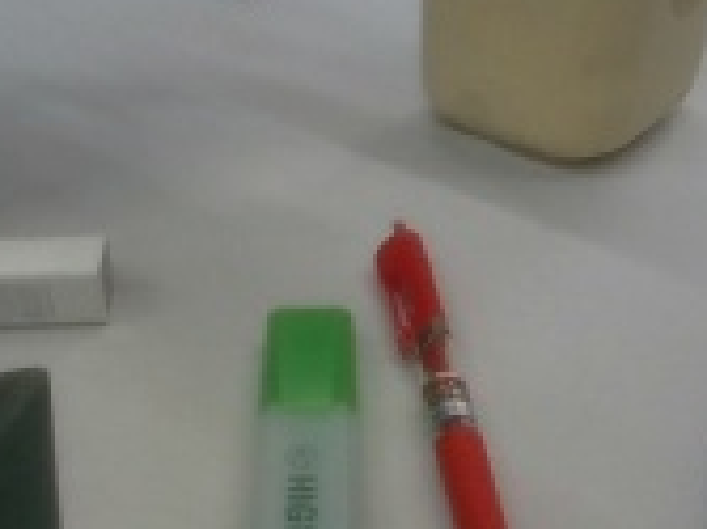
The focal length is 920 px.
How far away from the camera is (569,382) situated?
0.244 metres

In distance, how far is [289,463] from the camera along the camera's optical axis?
20.1cm

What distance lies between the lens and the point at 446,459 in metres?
0.210

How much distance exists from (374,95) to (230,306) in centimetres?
14.8

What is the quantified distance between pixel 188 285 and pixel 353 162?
0.091 m

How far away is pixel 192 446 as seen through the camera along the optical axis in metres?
0.224

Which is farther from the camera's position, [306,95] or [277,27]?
[277,27]

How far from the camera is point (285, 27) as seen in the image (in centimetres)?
44.7

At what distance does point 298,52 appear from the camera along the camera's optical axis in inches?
16.63

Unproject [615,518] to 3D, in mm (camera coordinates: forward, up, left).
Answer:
(207, -57, -59)

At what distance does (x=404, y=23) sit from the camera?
44.9 cm

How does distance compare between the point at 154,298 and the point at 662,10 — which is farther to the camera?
the point at 662,10

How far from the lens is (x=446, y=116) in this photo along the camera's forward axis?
1.166 feet

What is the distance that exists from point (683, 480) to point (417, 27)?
0.931 feet

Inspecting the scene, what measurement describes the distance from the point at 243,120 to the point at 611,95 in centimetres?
14.0

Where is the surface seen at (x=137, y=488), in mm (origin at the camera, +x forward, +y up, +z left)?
(212, -53, 51)

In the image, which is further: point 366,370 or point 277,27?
point 277,27

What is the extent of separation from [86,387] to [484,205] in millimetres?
146

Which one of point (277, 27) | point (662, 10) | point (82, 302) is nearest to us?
point (82, 302)

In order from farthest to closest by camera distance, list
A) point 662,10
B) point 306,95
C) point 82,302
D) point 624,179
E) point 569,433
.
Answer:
point 306,95 > point 624,179 > point 662,10 > point 82,302 > point 569,433

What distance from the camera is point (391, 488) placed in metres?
0.214

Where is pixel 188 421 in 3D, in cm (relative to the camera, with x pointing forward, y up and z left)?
(23.1, -4.0, 4.2)

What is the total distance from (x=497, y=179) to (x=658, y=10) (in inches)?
2.84
